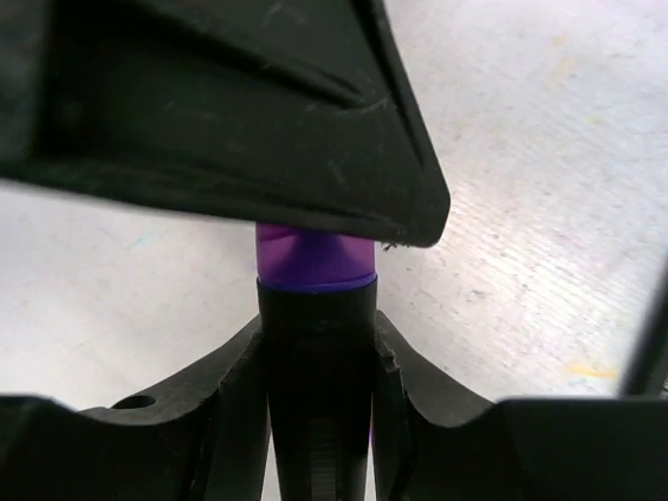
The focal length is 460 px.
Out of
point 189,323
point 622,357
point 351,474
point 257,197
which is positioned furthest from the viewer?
point 189,323

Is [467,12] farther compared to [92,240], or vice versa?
[92,240]

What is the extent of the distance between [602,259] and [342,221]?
0.170 m

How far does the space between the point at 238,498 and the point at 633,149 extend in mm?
216

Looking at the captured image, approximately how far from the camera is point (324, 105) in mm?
83

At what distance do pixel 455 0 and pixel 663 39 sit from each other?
0.310 ft

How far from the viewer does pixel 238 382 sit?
9.2 cm

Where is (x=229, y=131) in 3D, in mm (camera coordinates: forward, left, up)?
(73, 16, 19)

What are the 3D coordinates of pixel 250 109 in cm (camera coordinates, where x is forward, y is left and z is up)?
(7.5, 1.3, 2.2)

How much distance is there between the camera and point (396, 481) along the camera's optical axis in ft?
0.265

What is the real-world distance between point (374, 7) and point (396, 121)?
0.021 metres

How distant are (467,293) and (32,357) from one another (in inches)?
9.45

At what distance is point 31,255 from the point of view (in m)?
0.260

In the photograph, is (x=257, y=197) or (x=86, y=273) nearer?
(x=257, y=197)

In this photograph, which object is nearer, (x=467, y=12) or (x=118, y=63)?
(x=118, y=63)

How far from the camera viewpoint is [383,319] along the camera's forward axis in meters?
0.136

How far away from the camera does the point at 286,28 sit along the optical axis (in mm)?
74

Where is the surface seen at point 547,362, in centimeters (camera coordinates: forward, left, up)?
(21.2, -10.0, -5.2)

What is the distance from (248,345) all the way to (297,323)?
13 millimetres

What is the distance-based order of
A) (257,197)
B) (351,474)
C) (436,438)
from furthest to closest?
(351,474)
(257,197)
(436,438)

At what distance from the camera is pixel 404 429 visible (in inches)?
2.83

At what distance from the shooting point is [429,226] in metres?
0.105

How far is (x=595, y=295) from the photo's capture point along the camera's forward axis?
209 millimetres
